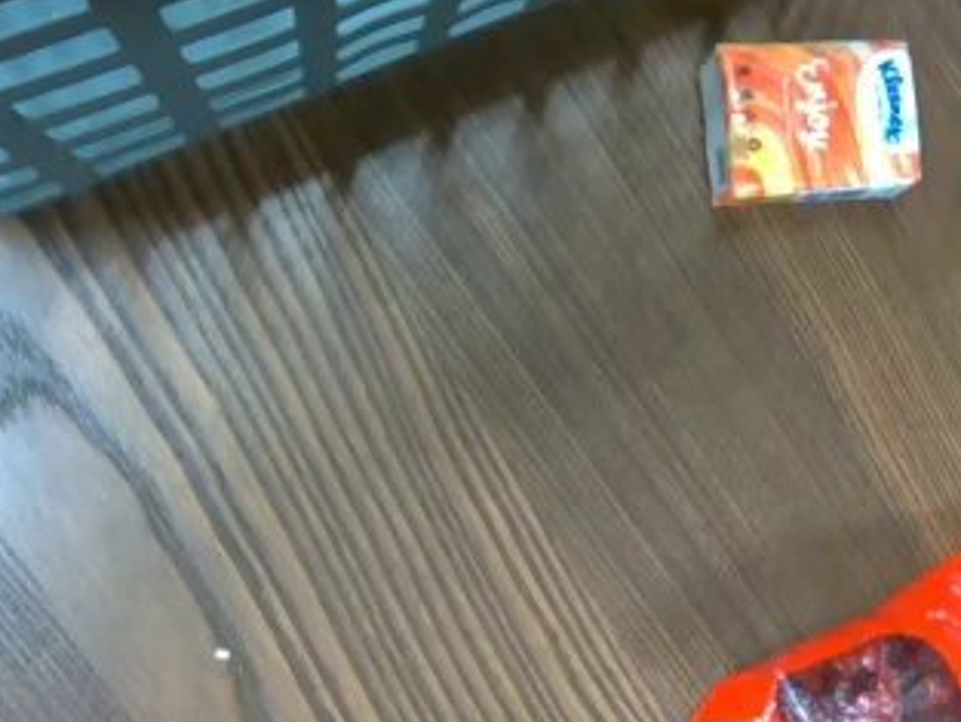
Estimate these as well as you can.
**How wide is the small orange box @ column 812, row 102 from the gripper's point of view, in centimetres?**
5.2 centimetres

